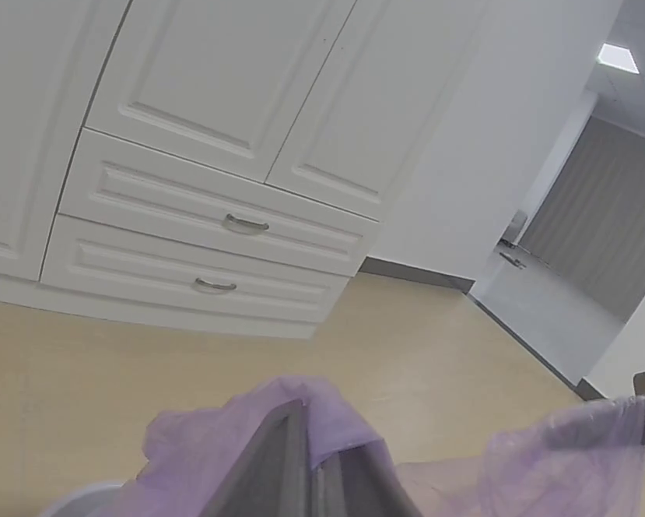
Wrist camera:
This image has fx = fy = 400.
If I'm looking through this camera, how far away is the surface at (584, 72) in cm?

~210 cm

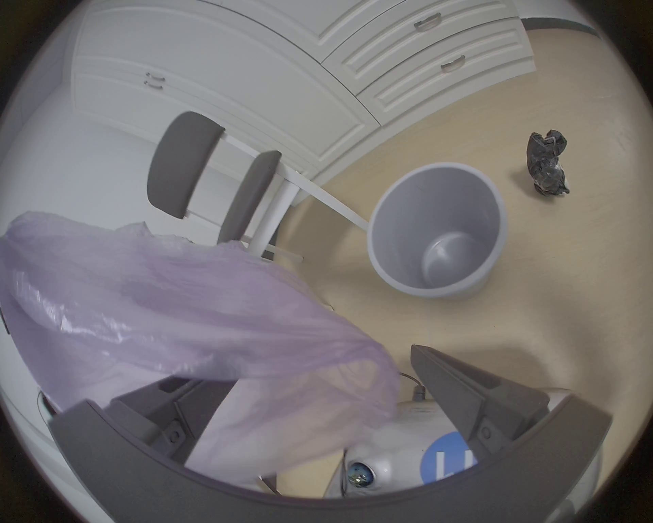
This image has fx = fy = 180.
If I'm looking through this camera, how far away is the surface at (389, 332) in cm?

~48 cm

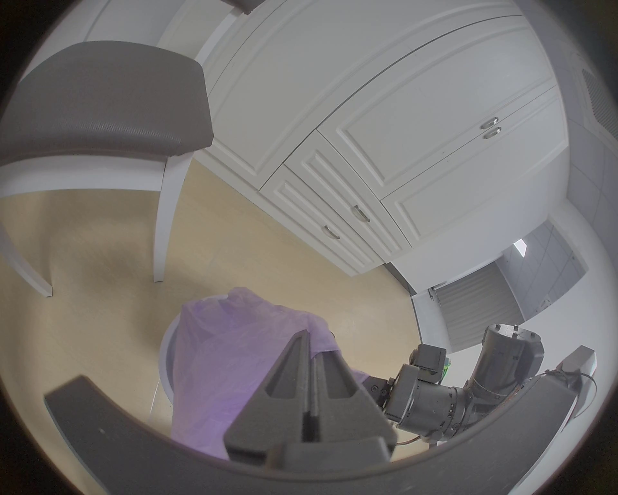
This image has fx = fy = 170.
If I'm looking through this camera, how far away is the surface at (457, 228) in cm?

~131 cm

